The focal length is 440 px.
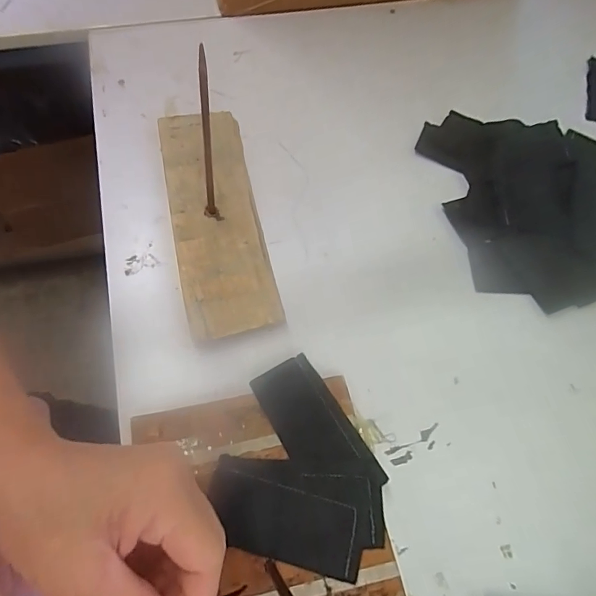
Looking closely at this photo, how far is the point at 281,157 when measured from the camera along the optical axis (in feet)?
1.566

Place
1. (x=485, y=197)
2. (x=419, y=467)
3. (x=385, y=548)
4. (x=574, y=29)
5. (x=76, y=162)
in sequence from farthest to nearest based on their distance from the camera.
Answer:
(x=76, y=162) → (x=574, y=29) → (x=485, y=197) → (x=419, y=467) → (x=385, y=548)

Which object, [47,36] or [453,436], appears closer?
[453,436]

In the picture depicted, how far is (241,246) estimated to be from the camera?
40.6 cm

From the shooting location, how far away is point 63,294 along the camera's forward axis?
1.185 m

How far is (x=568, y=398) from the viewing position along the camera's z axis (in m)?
0.414

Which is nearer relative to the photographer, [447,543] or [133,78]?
[447,543]

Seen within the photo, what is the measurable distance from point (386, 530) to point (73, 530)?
239 mm

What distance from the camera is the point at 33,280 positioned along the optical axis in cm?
113.5

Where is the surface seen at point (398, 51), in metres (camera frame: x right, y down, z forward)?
(0.122, -0.312, 0.539)

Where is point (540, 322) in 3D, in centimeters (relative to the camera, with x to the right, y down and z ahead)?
(22.3, 1.9, 43.9)

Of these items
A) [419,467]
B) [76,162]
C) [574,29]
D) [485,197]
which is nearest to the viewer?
[419,467]

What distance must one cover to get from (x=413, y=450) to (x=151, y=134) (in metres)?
0.417

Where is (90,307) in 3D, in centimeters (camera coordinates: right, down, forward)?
(-60.4, 2.4, 120.9)

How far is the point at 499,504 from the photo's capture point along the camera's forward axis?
1.224 feet

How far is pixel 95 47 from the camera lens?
0.519 m

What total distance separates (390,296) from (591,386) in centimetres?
18.7

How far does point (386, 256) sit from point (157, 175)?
10.08 inches

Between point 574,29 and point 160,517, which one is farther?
point 574,29

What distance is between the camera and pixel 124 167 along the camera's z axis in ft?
1.469

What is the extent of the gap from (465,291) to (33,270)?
1088 mm

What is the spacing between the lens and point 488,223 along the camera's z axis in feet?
1.548

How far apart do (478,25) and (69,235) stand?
998mm
